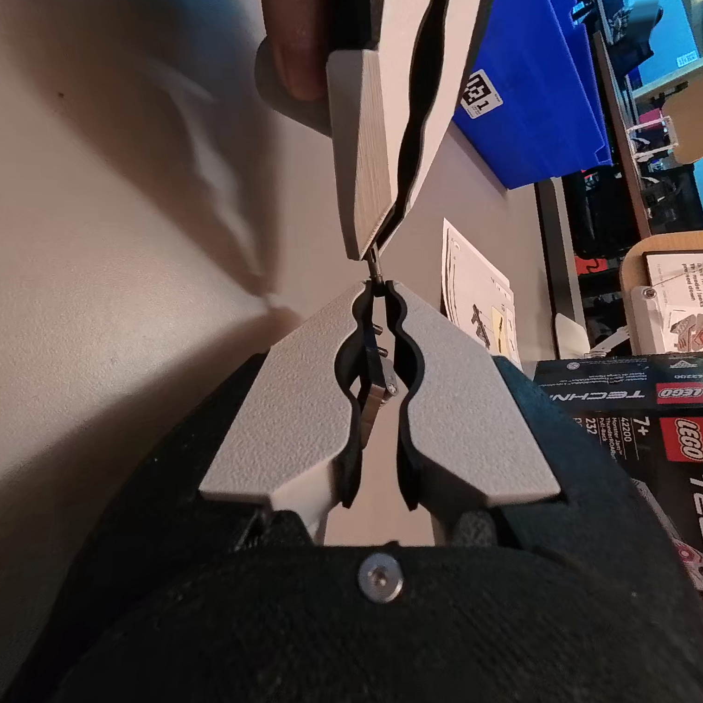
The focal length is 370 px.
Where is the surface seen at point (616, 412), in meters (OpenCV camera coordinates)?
(0.207, 0.045, 0.280)

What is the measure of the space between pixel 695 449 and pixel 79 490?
0.336 metres

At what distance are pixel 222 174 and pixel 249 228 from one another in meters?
0.024

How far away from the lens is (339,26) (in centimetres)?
9.0

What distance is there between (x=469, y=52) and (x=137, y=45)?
12.3 cm

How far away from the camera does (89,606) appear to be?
0.057 meters

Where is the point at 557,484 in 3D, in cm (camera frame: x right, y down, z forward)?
(3.6, 2.3, 6.5)

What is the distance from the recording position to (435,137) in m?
0.129

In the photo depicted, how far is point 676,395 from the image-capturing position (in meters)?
0.265

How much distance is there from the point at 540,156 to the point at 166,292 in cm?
37.3

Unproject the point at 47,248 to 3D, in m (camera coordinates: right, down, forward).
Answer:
(-0.086, -0.031, 0.112)

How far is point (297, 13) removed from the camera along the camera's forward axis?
95mm

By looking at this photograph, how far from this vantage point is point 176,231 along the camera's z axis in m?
0.137

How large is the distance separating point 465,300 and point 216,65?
0.217 m

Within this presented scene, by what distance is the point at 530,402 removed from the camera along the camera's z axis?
80 millimetres

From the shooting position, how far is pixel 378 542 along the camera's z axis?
0.623ft

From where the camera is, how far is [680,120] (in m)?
1.397

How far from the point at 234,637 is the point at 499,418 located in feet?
0.185
